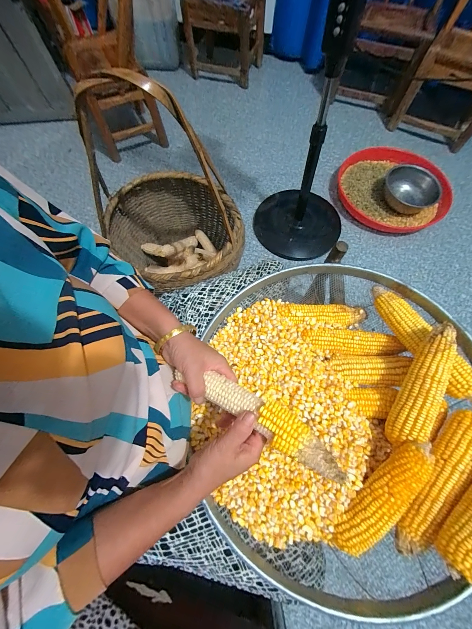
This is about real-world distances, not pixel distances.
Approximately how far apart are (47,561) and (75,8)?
1.907m

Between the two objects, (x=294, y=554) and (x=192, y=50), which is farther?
(x=192, y=50)

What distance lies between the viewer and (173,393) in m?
0.344

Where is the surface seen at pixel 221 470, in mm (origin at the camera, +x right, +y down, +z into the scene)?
(-16, 176, 272)

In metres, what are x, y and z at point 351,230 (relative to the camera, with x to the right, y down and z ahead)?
(0.478, -0.347, 0.997)

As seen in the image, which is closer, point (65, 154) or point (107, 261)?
point (107, 261)

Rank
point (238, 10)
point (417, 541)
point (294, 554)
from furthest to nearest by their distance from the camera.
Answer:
point (238, 10) → point (294, 554) → point (417, 541)

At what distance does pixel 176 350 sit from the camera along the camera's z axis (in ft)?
1.027

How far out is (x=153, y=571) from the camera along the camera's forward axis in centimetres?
52.7

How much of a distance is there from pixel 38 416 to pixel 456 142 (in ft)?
5.711

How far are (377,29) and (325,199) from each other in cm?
72.7

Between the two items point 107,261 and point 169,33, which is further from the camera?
point 169,33

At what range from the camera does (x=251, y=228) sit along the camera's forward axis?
3.311 ft

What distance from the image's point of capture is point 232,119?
1223 millimetres

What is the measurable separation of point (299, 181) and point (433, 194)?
529 mm

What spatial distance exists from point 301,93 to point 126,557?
6.051 feet

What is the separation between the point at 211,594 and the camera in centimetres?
50.8

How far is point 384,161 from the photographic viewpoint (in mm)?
1078

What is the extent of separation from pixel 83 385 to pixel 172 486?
159 millimetres

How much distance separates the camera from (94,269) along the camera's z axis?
33.4cm

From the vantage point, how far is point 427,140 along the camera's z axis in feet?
3.770

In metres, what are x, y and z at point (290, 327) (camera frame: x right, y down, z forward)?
(0.110, 0.025, 0.483)

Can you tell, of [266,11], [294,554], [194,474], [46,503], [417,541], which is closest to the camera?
[46,503]
